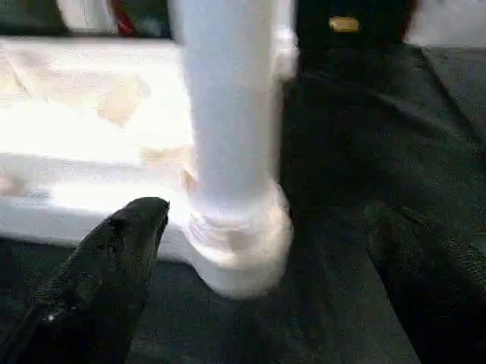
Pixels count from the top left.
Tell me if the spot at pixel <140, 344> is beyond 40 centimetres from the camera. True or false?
False
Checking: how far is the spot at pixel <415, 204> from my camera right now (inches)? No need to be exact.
The camera is 10 inches from the spot at pixel <415, 204>.
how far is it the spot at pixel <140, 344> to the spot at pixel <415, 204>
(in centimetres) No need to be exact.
Roughly 24 centimetres in a straight line.
